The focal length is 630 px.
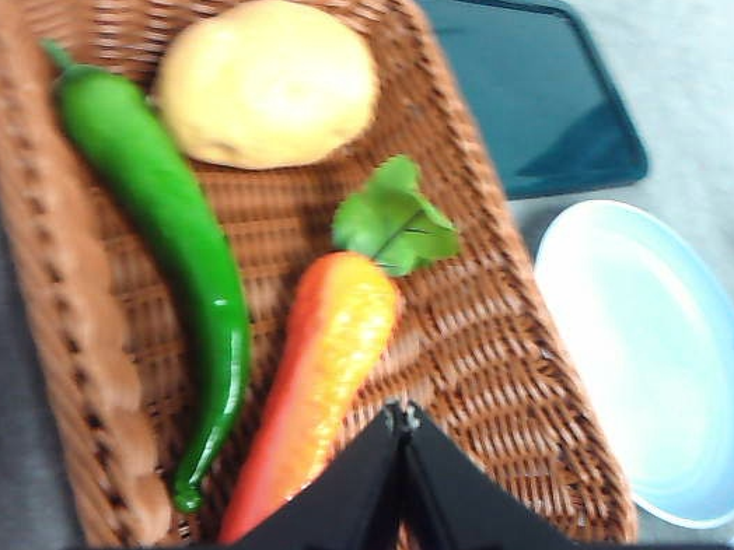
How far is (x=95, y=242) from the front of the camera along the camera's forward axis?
222 mm

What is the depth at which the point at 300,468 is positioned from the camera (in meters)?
0.214

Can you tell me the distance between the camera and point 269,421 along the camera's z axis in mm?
224

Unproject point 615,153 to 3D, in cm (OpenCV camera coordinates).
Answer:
(18.5, -9.1, 46.9)

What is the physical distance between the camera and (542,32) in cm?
48.6

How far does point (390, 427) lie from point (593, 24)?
521 mm

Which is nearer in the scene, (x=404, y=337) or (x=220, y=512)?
(x=220, y=512)

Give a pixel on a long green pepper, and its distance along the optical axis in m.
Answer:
[168,224], 0.229 m

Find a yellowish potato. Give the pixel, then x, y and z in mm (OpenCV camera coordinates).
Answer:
(268, 83), at (-36, -71, 241)

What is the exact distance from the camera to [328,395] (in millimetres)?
228

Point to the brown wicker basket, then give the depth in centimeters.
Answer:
[510,330], 27.8 centimeters

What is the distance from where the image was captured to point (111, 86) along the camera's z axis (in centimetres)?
24.0

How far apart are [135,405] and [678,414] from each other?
0.339m

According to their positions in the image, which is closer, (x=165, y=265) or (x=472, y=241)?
(x=165, y=265)

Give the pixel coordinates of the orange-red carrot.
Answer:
(321,363)

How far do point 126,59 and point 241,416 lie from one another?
157 mm

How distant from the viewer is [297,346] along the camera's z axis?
237 millimetres

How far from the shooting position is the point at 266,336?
26.2 cm

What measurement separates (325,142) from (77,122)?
0.303 feet

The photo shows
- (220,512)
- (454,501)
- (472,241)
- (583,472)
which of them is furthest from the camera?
(472,241)

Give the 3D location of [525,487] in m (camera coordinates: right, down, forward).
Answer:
(0.069, 0.093, 0.271)
